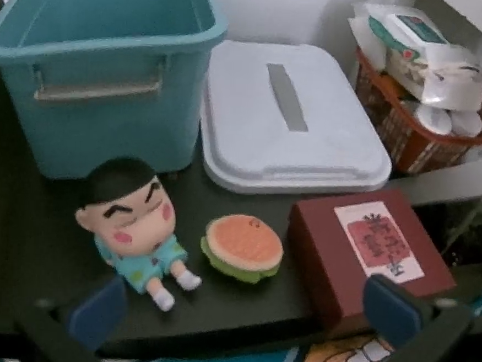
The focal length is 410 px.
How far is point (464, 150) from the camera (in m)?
0.481
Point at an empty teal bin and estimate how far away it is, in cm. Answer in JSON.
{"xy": [103, 53], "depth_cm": 26.2}
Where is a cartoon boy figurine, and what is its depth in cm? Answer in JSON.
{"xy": [137, 229], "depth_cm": 26.8}
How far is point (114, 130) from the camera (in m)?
0.333
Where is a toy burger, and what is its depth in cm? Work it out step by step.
Position in the image: (241, 249)
Edges: (205, 232), (281, 262)
Apparent span = sqrt((281 - 205)^2 + (262 - 232)^2) = 82 px
Actual span: about 6.4 cm
Distance = focal length * actual span / apparent span = 410 * 6.4 / 82 = 32.0 cm
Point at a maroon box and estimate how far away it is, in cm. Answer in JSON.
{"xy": [368, 251], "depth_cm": 30.5}
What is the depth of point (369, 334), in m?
0.331
